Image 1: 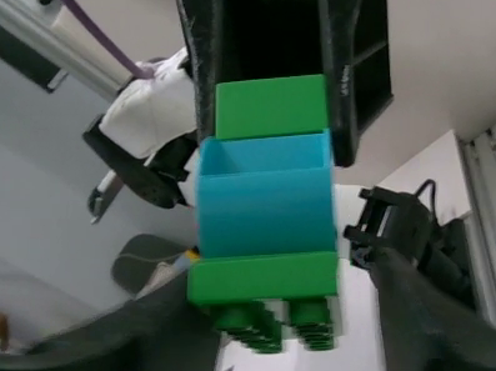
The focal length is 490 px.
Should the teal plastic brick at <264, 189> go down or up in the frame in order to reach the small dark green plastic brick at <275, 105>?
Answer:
Up.
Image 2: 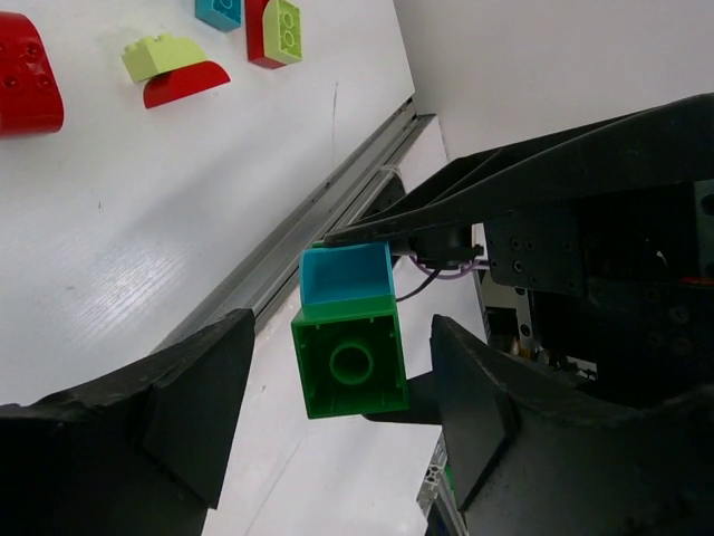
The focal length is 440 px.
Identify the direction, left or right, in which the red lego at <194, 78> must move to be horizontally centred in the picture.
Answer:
Right.
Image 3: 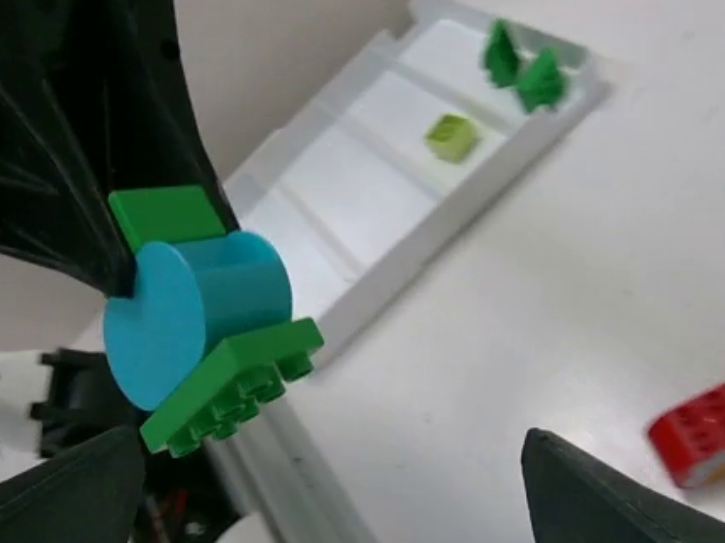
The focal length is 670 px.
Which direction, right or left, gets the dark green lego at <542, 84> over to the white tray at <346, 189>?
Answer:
Left.
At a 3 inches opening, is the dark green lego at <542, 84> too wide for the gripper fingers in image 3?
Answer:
No.
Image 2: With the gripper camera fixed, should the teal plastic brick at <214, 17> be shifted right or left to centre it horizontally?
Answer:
Right.
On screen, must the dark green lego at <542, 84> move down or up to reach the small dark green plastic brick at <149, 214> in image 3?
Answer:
Down.
